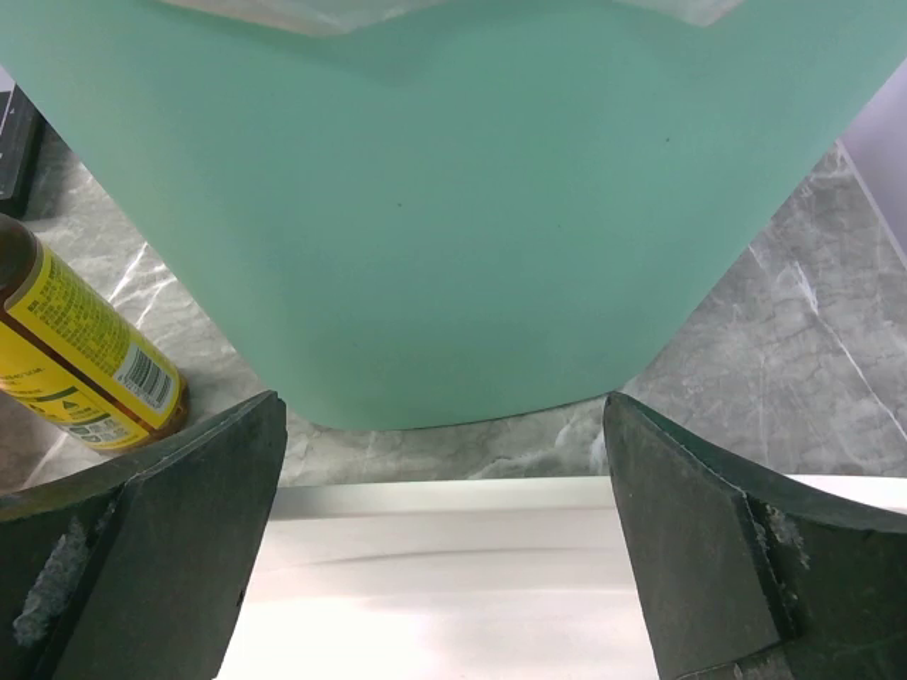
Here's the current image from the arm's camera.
With respect to the fingers, the yellow-labelled bottle is located on the left.
In the left-right direction, the white tray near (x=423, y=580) is displaced from the claw by 0.01 m to the left.
The along-axis distance from the fingertips to the yellow-labelled bottle works out to 0.02 m.
